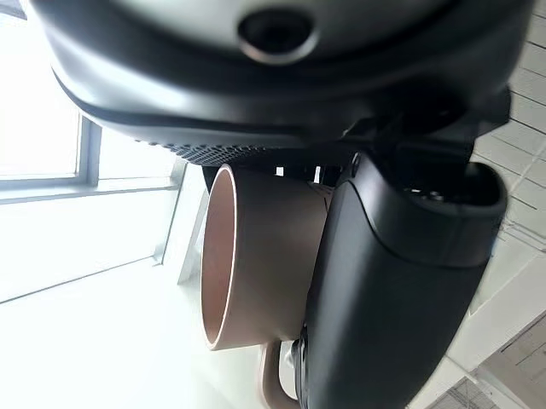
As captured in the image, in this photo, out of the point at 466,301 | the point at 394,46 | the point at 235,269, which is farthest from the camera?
the point at 235,269

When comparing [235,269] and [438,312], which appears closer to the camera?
[438,312]

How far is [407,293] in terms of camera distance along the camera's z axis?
0.204 ft

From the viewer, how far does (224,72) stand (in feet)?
0.152

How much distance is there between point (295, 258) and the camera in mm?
95

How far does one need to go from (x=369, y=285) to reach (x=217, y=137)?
5.1 centimetres

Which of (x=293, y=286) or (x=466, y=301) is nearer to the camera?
(x=466, y=301)

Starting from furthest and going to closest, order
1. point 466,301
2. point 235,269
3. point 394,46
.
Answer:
point 235,269 → point 466,301 → point 394,46

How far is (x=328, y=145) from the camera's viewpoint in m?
0.071

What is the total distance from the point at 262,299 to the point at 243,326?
12 millimetres

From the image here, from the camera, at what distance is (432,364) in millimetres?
69

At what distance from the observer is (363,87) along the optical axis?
47mm

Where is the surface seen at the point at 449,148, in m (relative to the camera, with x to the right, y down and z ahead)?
(0.036, -0.014, 0.056)

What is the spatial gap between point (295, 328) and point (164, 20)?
0.096 metres

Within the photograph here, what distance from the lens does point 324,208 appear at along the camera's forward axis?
10.1 cm

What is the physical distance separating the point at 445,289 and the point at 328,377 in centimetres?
4.4

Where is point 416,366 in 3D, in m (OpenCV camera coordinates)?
(0.036, 0.041, 0.070)

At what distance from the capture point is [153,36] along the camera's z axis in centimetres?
4.3

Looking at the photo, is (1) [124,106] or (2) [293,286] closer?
(1) [124,106]

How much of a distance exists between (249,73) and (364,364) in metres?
0.078

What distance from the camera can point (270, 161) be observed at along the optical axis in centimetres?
9.7

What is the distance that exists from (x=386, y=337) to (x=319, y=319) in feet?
0.063

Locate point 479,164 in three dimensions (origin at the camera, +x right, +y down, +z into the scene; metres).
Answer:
(0.045, -0.012, 0.060)
